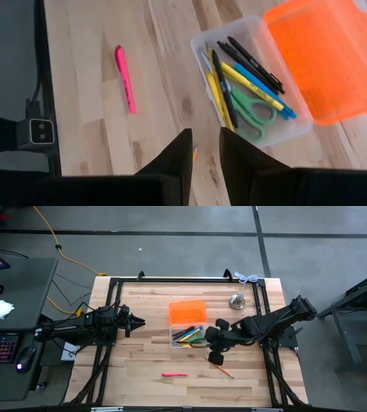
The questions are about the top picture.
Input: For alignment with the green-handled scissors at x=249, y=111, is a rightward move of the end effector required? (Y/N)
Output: Y
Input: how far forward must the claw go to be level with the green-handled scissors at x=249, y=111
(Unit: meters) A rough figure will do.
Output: About 0.19 meters
